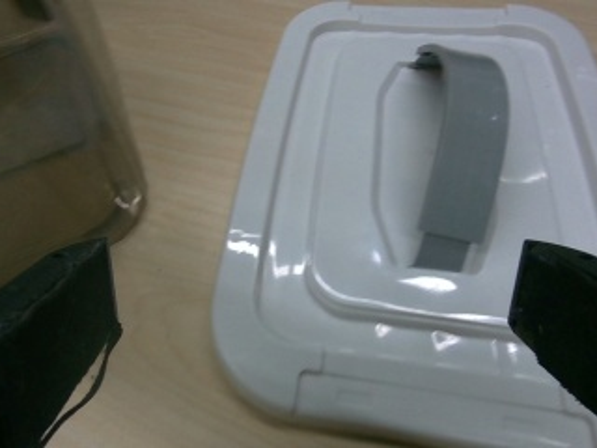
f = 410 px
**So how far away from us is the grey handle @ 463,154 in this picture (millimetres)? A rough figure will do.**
154

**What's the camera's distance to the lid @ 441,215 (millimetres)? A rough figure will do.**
157

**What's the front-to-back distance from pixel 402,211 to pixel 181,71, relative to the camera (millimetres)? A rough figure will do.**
59

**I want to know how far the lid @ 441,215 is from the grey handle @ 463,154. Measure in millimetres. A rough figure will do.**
24

